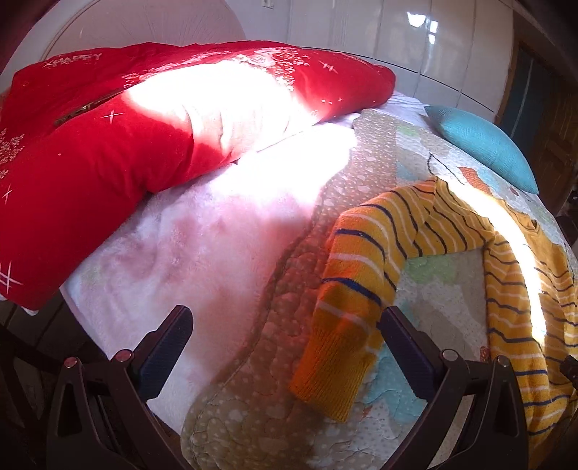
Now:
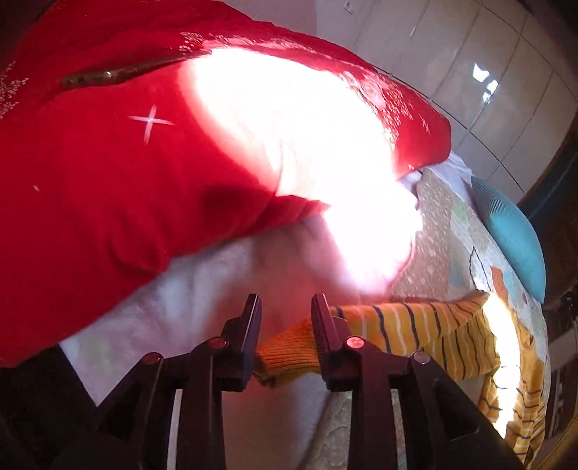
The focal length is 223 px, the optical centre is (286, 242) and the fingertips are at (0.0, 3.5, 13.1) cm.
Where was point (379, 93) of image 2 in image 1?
[269, 58]
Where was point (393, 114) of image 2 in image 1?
[284, 66]
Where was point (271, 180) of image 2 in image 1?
[181, 124]
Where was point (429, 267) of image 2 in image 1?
[368, 168]
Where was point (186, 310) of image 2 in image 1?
[154, 231]
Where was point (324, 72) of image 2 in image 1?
[221, 62]
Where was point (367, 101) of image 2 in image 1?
[255, 66]
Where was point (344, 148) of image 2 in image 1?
[239, 99]
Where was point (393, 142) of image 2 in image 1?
[289, 85]
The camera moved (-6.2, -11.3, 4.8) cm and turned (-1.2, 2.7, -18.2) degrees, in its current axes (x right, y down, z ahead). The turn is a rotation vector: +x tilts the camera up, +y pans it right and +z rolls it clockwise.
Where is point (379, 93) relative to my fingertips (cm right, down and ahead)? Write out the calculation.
Match in image 1: (269, 58)
Lens distortion: too large to triangulate
Estimated depth ≈ 21.7 cm
Right of the camera ≈ 11.7 cm
Down from the camera ≈ -18.7 cm
From the fingertips = (right, down, depth) - fingertips = (11.7, -18.7, 21.7) - (0.0, 3.5, 13.1) = (11.7, -22.2, 8.6) cm
Between the fingers? no
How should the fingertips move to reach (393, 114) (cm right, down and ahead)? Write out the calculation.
Match in image 1: (284, 66)
Lens distortion: too large to triangulate
Estimated depth ≈ 22.4 cm
Right of the camera ≈ 13.5 cm
Down from the camera ≈ -16.1 cm
From the fingertips = (right, down, depth) - fingertips = (13.5, -16.1, 22.4) - (0.0, 3.5, 13.1) = (13.5, -19.6, 9.3) cm
Between the fingers? no
